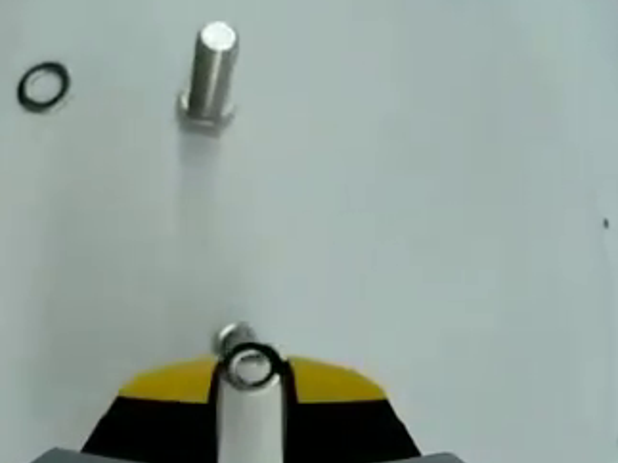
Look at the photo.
<question>Is the point at (18, 328) or the point at (563, 6) the nearer one?</question>
<answer>the point at (18, 328)</answer>
<question>Using depth, how far is the point at (563, 6) from the point at (18, 328)? Roughly is fine.</question>
<answer>64 centimetres</answer>
<question>20 centimetres: is the point at (504, 92) farther than that from the camera? (Y/N)</question>
<answer>Y</answer>
<question>How far from the camera would you say the point at (228, 425) is? Roughly is fine.</question>
<answer>18 centimetres</answer>
